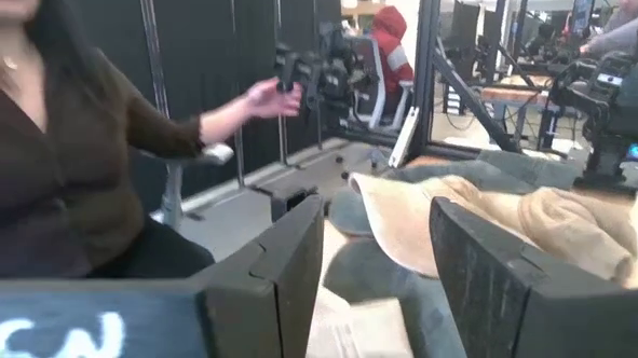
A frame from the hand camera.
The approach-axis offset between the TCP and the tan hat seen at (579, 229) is 8.5 in.
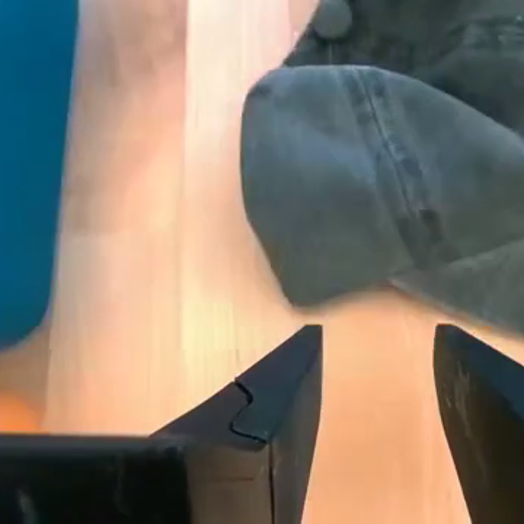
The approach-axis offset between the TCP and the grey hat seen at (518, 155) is 2.5 in.
